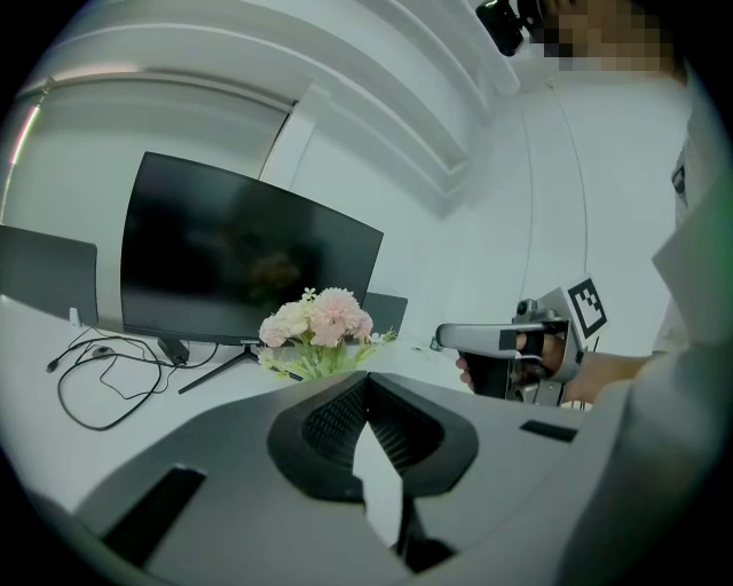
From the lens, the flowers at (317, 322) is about 198 millimetres away.
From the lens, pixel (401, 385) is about 85 millimetres away.
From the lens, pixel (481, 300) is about 861 millimetres away.
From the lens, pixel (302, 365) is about 233 millimetres away.
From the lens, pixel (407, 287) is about 945 millimetres away.
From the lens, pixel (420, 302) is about 1042 millimetres away.
